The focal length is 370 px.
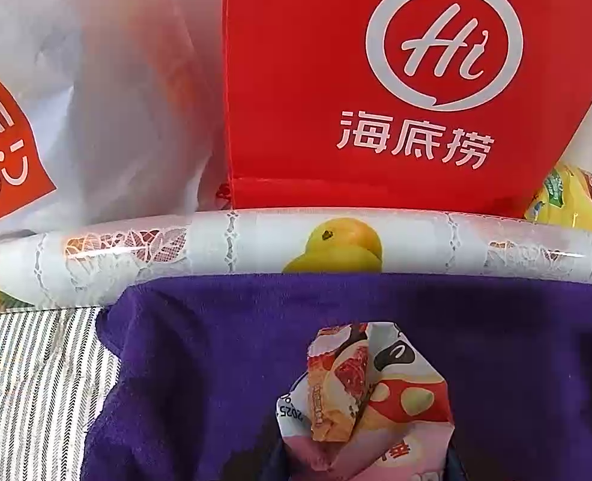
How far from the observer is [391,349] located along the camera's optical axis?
0.107m

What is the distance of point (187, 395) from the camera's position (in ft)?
0.564

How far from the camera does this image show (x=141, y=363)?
157 mm

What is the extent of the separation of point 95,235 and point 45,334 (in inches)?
3.47

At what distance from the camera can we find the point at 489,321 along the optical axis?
8.17 inches

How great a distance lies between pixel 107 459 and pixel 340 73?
0.695 ft

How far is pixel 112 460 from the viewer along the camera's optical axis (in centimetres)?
12.1

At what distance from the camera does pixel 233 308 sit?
0.653 ft

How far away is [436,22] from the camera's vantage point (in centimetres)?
15.4

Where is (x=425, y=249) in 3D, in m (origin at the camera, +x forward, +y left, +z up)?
(0.197, -0.071, -0.004)

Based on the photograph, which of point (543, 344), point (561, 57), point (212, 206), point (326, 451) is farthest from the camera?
point (212, 206)

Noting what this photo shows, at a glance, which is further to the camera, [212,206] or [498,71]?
[212,206]

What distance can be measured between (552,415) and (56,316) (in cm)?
33.9

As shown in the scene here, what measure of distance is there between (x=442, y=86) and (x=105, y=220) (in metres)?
0.207

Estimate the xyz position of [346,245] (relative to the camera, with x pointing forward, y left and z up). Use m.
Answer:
(0.193, -0.026, -0.002)

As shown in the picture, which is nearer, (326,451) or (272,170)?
(326,451)

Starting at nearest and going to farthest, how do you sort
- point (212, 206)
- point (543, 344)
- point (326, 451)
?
point (326, 451), point (543, 344), point (212, 206)

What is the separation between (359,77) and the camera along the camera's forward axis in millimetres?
183

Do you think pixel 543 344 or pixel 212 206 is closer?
pixel 543 344

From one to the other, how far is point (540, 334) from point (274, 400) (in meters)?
0.182

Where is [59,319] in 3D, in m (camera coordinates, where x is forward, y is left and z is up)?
(0.217, 0.169, -0.043)

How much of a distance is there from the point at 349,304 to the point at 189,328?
0.295ft

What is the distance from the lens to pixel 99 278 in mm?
189
